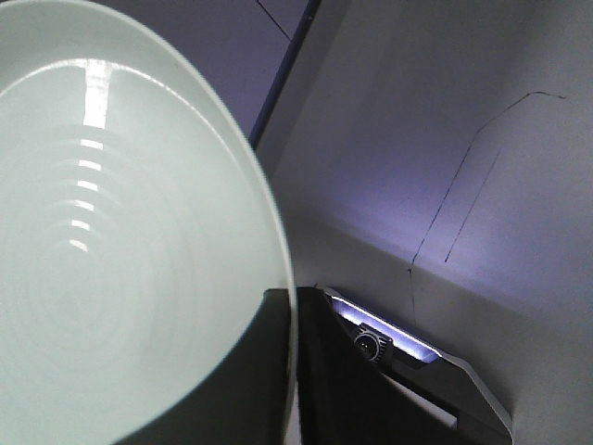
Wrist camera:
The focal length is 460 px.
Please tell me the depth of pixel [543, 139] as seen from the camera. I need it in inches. Approximately 39.9 inches.
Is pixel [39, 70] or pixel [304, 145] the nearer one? Pixel [39, 70] is in front.
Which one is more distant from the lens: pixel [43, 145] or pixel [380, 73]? Pixel [380, 73], it's more distant.
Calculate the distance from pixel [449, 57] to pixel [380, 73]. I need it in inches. The distance is about 6.6 inches.
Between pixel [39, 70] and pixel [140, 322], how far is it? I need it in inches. Roughly 3.8 inches.
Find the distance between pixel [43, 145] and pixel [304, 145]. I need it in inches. Roughly 42.1 inches.
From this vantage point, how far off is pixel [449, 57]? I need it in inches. About 44.2 inches.
